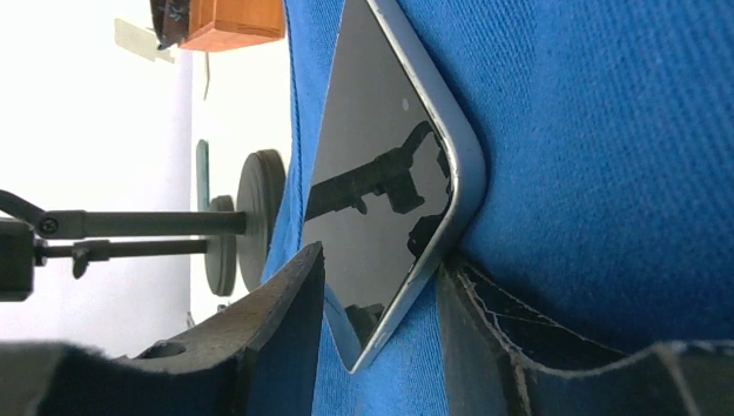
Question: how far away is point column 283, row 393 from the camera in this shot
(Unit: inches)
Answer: 3.5 inches

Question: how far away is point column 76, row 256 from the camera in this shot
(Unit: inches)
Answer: 19.4 inches

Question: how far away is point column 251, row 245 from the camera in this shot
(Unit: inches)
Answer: 14.9 inches

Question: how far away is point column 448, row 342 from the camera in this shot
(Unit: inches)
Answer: 4.4 inches

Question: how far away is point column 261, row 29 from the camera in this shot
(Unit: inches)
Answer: 13.9 inches

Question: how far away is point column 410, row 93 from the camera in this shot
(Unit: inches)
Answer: 4.4 inches

